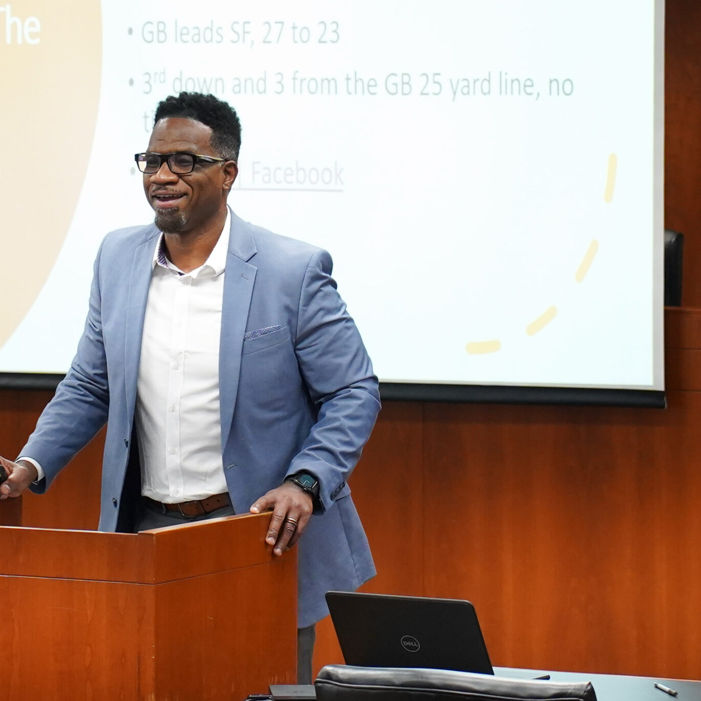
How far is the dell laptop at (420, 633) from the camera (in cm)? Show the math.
Edge pixels: (334, 628), (482, 637)
Real size ≈ 26.2 cm
Apparent size = √((482 - 334)² + (637 - 628)²) = 148 px
Focal length ≈ 4850 px
Depth = focal length × real size / apparent size = 4850 × 26.2 / 148 = 858.6 cm
